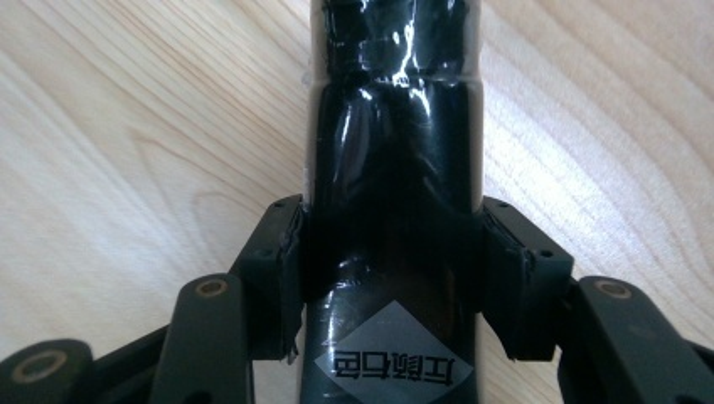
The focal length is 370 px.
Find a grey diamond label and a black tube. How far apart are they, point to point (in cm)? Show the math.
Grey diamond label: at (389, 364), depth ≈ 7.8 cm
Black tube: at (393, 197), depth ≈ 7.7 cm
Offset across the image ≈ 3.6 cm
Depth offset = 7.8 - 7.7 = 0.1 cm
Total distance = √(offset across the image² + depth offset²) = √(3.6² + 0.1²) = 3.6 cm
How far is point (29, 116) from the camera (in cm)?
12.7
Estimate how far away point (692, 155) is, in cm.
11.6
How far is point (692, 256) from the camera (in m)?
0.118
